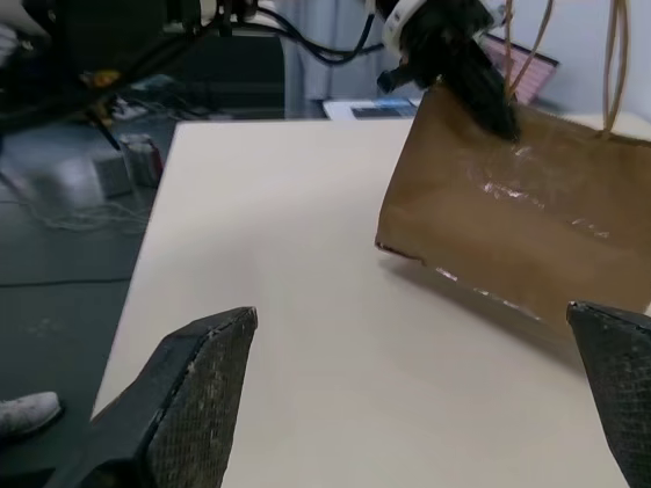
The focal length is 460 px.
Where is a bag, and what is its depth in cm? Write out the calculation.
Pixel: (545, 220)
Edges: (505, 301), (574, 123)
Span in the image = √((574 − 505)² + (301 − 123)²) = 191 px
Actual span ≈ 12.8 cm
Distance = focal length × actual span ÷ span in the image = 460 × 12.8 ÷ 191 = 30.8 cm
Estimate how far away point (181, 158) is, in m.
0.572
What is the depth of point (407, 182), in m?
0.347
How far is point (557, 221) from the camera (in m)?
0.308
